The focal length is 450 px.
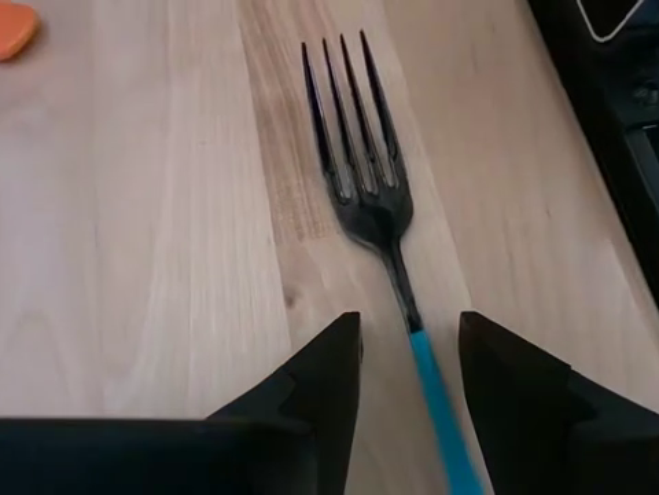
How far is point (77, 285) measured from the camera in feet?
0.401

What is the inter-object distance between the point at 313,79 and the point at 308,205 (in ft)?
0.136

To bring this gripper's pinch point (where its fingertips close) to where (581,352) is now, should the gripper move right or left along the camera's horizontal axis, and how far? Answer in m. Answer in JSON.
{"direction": "right", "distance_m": 0.044}

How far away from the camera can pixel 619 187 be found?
0.386ft

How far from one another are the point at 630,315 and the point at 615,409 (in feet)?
0.207

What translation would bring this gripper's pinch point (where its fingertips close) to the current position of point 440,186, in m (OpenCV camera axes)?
(0.012, -0.037, 0.014)

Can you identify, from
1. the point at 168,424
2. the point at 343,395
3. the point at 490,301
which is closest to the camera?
the point at 168,424

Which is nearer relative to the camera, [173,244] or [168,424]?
[168,424]

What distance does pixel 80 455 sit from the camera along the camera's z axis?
0.037 meters

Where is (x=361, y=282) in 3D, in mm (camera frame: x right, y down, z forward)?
(9, 9, 116)

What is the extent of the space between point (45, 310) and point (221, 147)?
6.3 centimetres

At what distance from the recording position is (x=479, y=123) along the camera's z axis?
0.419 ft

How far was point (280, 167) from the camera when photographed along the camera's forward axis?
5.04 inches

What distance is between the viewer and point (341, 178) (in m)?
0.124

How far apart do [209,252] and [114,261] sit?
2.5 cm

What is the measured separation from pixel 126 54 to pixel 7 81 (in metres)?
0.037

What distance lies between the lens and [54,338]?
118 mm

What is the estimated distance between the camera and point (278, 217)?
123mm

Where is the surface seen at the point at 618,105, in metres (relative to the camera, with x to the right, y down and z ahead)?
(0.081, -0.040, 0.118)

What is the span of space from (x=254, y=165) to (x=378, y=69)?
4.8cm

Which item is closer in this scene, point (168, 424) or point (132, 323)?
point (168, 424)

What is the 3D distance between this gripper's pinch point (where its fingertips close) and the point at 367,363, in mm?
13

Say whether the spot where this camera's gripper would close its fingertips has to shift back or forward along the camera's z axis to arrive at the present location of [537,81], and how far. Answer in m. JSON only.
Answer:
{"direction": "forward", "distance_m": 0.022}

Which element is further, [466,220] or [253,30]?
[253,30]

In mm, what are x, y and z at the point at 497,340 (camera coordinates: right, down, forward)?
(33, 18, 84)

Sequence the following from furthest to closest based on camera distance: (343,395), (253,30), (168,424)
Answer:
(253,30), (343,395), (168,424)

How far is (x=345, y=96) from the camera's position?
0.134 metres
